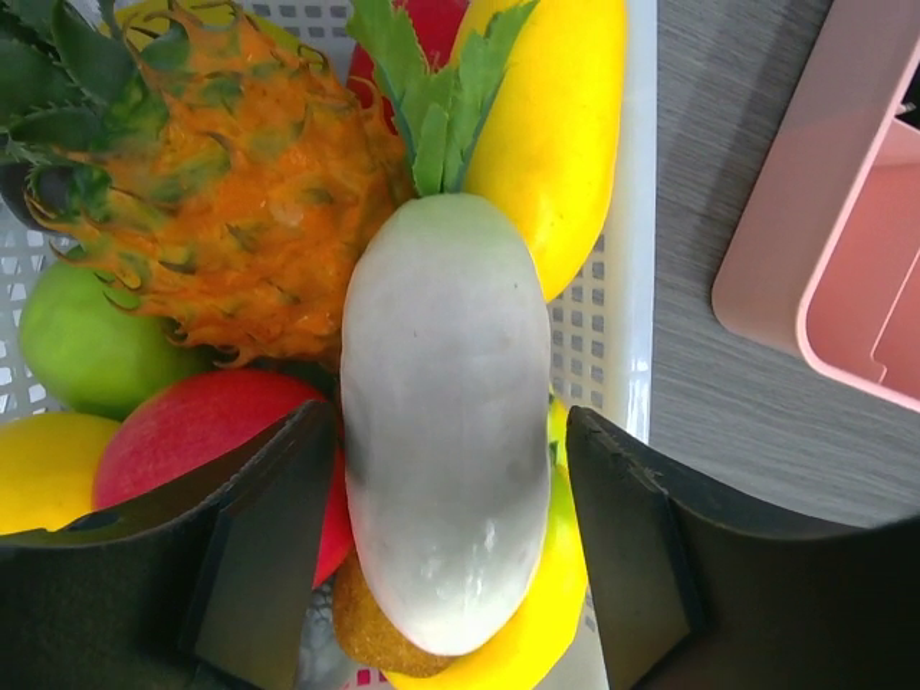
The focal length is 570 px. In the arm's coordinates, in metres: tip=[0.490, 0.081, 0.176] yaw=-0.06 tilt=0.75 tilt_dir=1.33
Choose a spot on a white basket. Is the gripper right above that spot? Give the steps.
White basket: pixel (601, 316)
Where the gripper would land: (448, 417)
Gap right in the image ≈ 0.068 m
Gap up in the image ≈ 0.021 m
Image right, in the arm's axes = (cos(yaw), sin(yaw)) = (cos(-0.06), sin(-0.06)) = (0.998, -0.060)
Image up, in the arm's axes = (-sin(yaw), cos(yaw)) = (0.060, 0.998)
Move = gap right * image right + gap up * image up = 0.068 * (0.998, -0.060) + 0.021 * (0.060, 0.998) = (0.069, 0.017) m
Target = tip + move = (0.490, 0.081) + (0.069, 0.017) = (0.559, 0.098) m
Distance to move = sqrt(0.069^2 + 0.017^2) = 0.071 m
Lined up (within 0.02 m)? 0.071 >= 0.02, so no
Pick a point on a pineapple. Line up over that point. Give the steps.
Pineapple: pixel (235, 178)
Where the gripper would land: (448, 417)
Gap right in the image ≈ -0.053 m
Gap up in the image ≈ 0.061 m
Image right, in the arm's axes = (cos(yaw), sin(yaw)) = (cos(-0.06), sin(-0.06)) = (0.998, -0.060)
Image up, in the arm's axes = (-sin(yaw), cos(yaw)) = (0.060, 0.998)
Move = gap right * image right + gap up * image up = -0.053 * (0.998, -0.060) + 0.061 * (0.060, 0.998) = (-0.049, 0.064) m
Target = tip + move = (0.490, 0.081) + (-0.049, 0.064) = (0.441, 0.145) m
Distance to move = sqrt((-0.049)^2 + 0.064^2) = 0.081 m
Lined up already (within 0.02 m)? 0.081 >= 0.02, so no
